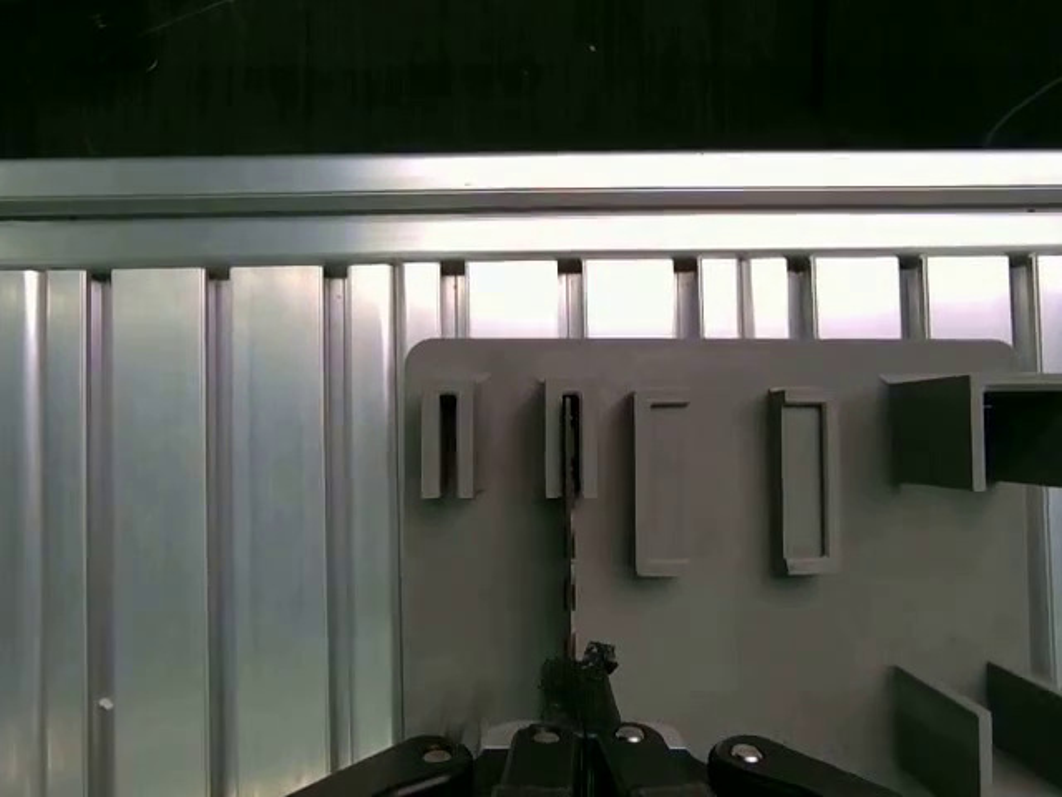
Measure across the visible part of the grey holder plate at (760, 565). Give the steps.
Actual size ≈ 20.9 cm
Edges: (402, 566), (1027, 568)
Apparent size = √((1027 - 402)² + (568 - 566)²) = 625 px
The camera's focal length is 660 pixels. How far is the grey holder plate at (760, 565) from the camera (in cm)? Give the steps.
Distance = focal length · actual size / apparent size = 660 · 20.9 / 625 = 22.1 cm
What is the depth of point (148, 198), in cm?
21.7
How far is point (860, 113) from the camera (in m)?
1.020
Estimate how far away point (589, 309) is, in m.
0.222
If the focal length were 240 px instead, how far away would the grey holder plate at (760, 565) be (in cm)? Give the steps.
Distance = focal length · actual size / apparent size = 240 · 20.9 / 625 = 8.0 cm
